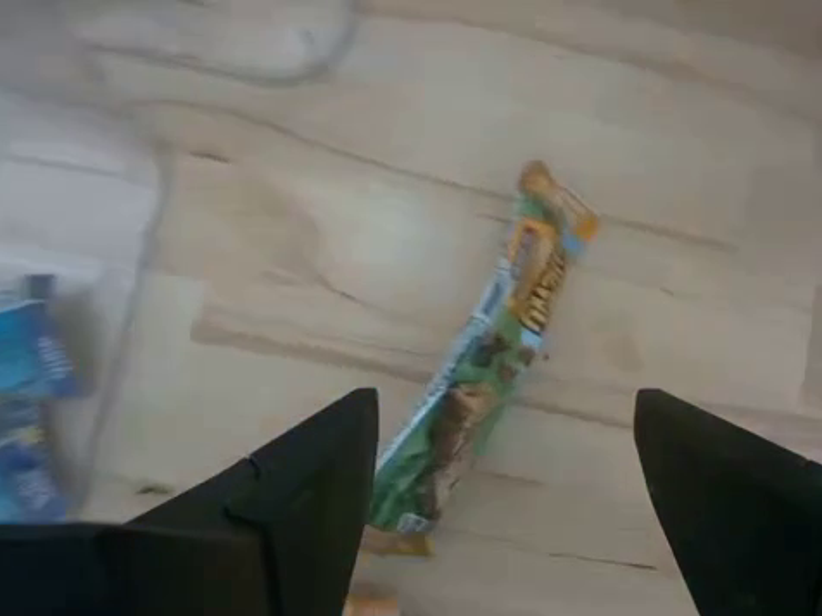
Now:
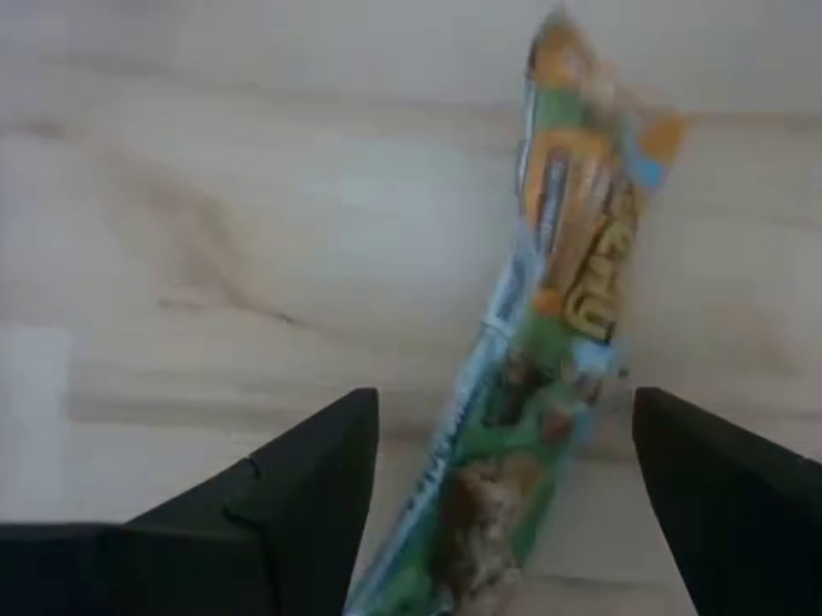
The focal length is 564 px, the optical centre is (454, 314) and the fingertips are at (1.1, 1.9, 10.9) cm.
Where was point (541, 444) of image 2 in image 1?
[498, 381]
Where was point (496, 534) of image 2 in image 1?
[468, 425]
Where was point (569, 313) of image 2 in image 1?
[521, 314]
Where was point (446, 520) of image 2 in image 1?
[442, 414]
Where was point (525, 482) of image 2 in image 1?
[488, 401]
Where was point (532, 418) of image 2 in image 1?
[496, 365]
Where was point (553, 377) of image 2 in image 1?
[509, 346]
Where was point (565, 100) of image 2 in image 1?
[536, 204]
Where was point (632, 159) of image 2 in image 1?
[565, 236]
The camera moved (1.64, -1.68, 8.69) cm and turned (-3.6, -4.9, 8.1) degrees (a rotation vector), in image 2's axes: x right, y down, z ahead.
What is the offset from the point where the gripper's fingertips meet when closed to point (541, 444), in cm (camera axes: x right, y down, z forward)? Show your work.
Same point in image 1: (498, 381)
Lens distortion: small
Without the rotation = (498, 381) rotated by (3.6, 4.9, -8.1) degrees = (553, 336)
Parallax in y = 336 - 444 = -108 px
Pixels from centre = 336 - 314 = 22 px
Depth = (focal length * move down - pixels from centre * move ahead) / parallax = (564 * (-1.68) - 22 * 8.69) / (-108) = (-947.52 - 191.18) / (-108) = -1138.7 / (-108) = 10.5 cm
Right of the camera = (x - centre x) * depth / focal length = (541 - 454) * 10.5 / 564 = 1.6 cm
Down from the camera = (y - centre y) * depth / focal length = (444 - 314) * 10.5 / 564 = 2.4 cm
Offset = (right, down, depth) - fingertips = (1.6, 2.4, 10.5) - (1.1, 1.9, 10.9) = (0.5, 0.5, -0.4) cm
Between the fingers? yes
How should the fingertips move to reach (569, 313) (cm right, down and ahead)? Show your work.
Same point in image 1: (521, 314)
Lens distortion: small
Without the rotation = (521, 314) rotated by (3.6, 4.9, -8.1) degrees = (567, 265)
Parallax in y = 265 - 313 = -48 px
Pixels from centre = 265 - 314 = -49 px
Depth = (focal length * move down - pixels from centre * move ahead) / parallax = (564 * (-1.68) - (-49) * 8.69) / (-48) = (-947.52 - (-425.81)) / (-48) = -521.71 / (-48) = 10.9 cm
Right of the camera = (x - centre x) * depth / focal length = (569 - 454) * 10.9 / 564 = 2.2 cm
Down from the camera = (y - centre y) * depth / focal length = (313 - 314) * 10.9 / 564 = 0.0 cm
Offset = (right, down, depth) - fingertips = (2.2, 0.0, 10.9) - (1.1, 1.9, 10.9) = (1.1, -1.9, 0.0) cm
Between the fingers? maybe
